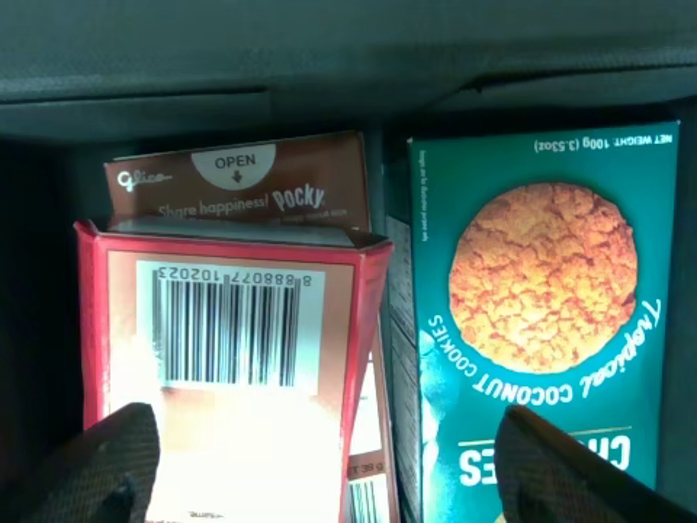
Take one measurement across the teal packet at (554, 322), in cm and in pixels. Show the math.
Actual size: about 7.9 cm
Edges: (390, 326), (666, 320)
Apparent size = sqrt((666 - 390)^2 + (326 - 320)^2) = 276 px
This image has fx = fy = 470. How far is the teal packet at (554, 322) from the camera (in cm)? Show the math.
Depth = focal length * actual size / apparent size = 470 * 7.9 / 276 = 13.5 cm
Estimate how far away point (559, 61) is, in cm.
9.0
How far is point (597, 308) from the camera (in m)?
0.13
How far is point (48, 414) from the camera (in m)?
0.14
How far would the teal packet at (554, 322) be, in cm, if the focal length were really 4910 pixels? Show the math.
Depth = focal length * actual size / apparent size = 4910 * 7.9 / 276 = 140.5 cm
